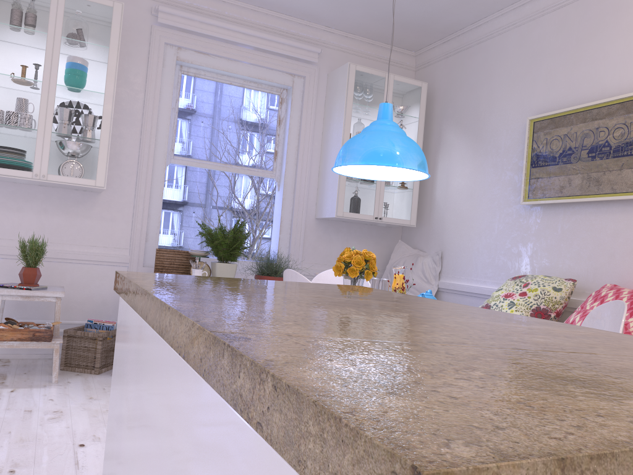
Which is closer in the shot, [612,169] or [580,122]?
[612,169]

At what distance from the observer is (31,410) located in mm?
2788

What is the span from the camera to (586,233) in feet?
11.4

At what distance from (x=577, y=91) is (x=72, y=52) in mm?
3387

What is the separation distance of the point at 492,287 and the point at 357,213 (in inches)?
49.3

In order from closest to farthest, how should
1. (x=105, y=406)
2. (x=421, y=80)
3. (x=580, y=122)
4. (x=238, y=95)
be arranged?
(x=105, y=406) < (x=580, y=122) < (x=238, y=95) < (x=421, y=80)

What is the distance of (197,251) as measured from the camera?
4.00 metres

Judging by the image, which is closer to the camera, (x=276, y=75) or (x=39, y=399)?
(x=39, y=399)

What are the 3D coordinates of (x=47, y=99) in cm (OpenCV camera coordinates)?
(-178, -91, 362)

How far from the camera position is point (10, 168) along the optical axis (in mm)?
3533

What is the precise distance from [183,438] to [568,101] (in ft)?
12.5

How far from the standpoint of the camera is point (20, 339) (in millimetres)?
3220

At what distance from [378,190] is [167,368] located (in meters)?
4.19

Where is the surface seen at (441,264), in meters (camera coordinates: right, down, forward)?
(1.08, 0.23, 4.74)

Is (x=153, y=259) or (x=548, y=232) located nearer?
(x=548, y=232)

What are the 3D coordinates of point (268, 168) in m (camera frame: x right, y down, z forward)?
(-0.43, -0.61, 4.88)

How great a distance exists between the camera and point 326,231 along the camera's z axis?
4.97m

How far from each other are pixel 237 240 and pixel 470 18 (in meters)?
2.60

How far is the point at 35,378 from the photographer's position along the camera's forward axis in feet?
11.1

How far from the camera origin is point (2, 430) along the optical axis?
2484mm

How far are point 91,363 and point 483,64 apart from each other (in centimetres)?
374

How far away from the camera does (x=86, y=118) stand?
373 centimetres

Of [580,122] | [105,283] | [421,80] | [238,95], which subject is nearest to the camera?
[580,122]
